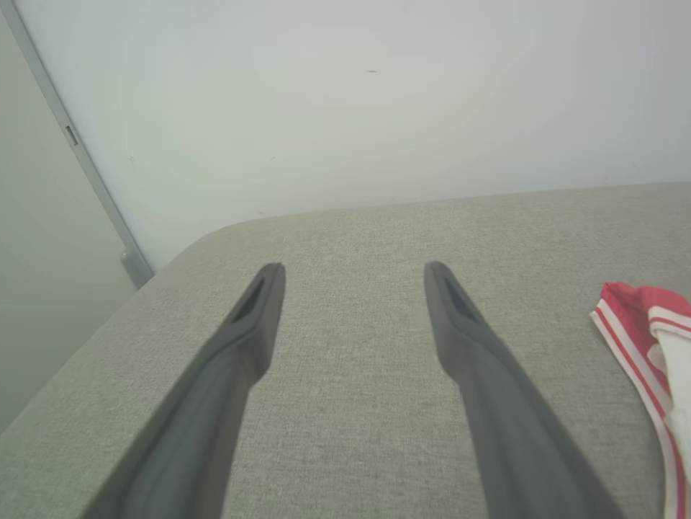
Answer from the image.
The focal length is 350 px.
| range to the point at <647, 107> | 49.4 cm |
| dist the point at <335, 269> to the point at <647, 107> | 55.6 cm |
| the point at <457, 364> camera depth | 7.9 cm |
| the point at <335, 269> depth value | 36.2 cm |
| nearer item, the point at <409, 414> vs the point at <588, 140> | the point at <409, 414> |
